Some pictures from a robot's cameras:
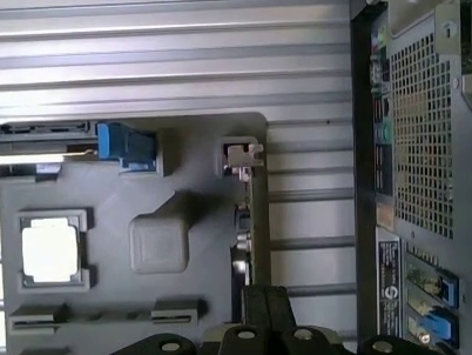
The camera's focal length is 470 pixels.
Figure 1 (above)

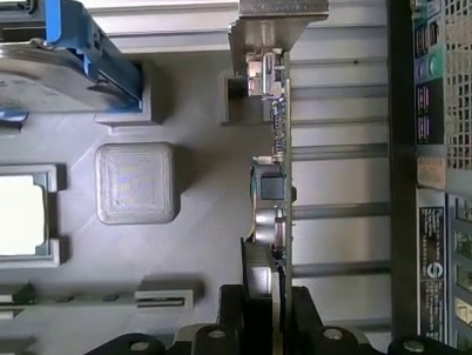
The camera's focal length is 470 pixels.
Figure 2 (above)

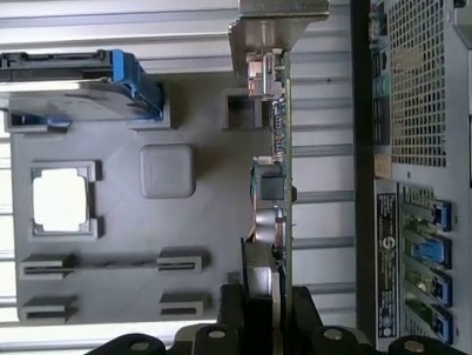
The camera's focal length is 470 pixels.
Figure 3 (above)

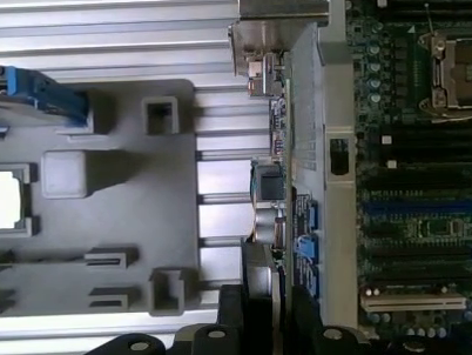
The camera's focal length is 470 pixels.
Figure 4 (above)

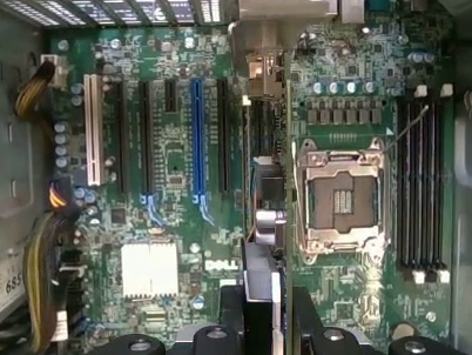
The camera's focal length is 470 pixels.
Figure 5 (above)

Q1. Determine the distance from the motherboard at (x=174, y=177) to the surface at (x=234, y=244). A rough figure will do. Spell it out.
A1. seven centimetres

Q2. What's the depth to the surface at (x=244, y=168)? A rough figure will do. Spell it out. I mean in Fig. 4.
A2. forty-two centimetres

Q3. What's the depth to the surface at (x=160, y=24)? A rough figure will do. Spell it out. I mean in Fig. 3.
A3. thirty-nine centimetres

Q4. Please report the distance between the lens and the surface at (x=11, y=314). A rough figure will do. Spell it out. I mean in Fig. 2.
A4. twenty-eight centimetres

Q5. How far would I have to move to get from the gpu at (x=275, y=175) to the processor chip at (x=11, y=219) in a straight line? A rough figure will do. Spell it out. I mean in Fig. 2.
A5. twenty centimetres

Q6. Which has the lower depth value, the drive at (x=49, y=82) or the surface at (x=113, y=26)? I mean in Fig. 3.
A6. the drive at (x=49, y=82)

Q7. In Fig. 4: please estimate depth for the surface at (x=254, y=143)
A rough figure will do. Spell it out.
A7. forty-two centimetres

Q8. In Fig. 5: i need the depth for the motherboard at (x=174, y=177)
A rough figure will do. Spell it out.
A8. thirty-seven centimetres

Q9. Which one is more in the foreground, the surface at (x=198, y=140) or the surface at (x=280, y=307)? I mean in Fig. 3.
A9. the surface at (x=280, y=307)

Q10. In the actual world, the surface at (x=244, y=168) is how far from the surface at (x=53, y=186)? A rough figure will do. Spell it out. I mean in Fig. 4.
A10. nineteen centimetres

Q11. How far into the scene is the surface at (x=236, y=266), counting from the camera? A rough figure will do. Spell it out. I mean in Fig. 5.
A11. thirty-eight centimetres

